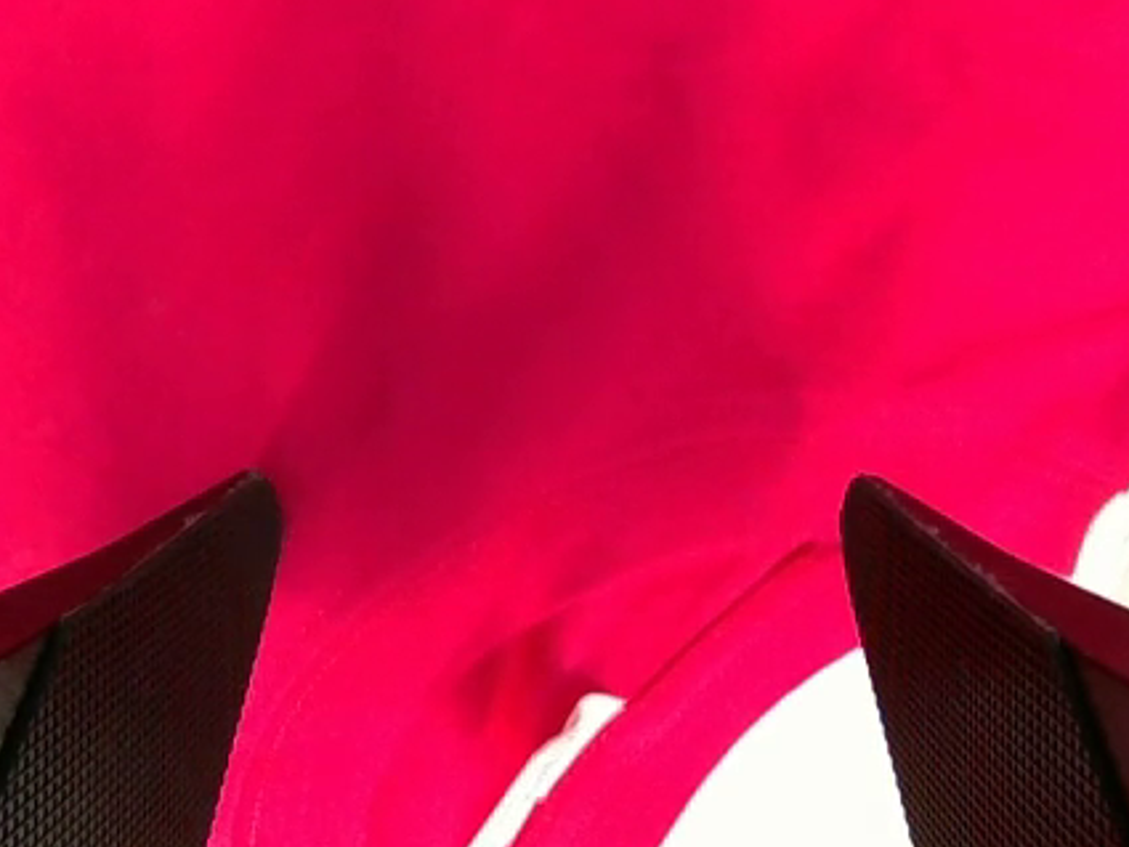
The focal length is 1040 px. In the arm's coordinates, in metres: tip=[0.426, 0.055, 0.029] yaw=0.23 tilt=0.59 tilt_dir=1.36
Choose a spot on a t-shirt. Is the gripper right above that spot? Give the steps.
T-shirt: pixel (572, 152)
Spot straight below the gripper: (533, 462)
Offset right in the image ~ 0.006 m
Offset up in the image ~ 0.047 m
Image right, in the arm's axes = (cos(yaw), sin(yaw)) = (cos(0.23), sin(0.23)) = (0.974, 0.228)
Image up, in the arm's axes = (-sin(yaw), cos(yaw)) = (-0.228, 0.974)
Move = offset right * image right + offset up * image up = 0.006 * (0.974, 0.228) + 0.047 * (-0.228, 0.974) = (-0.005, 0.047) m
New position = tip + move = (0.426, 0.055) + (-0.005, 0.047) = (0.421, 0.102) m
Distance to move = sqrt((-0.005)**2 + 0.047**2) = 0.047 m
Lined up (within 0.02 m)? 0.047 >= 0.02, so no
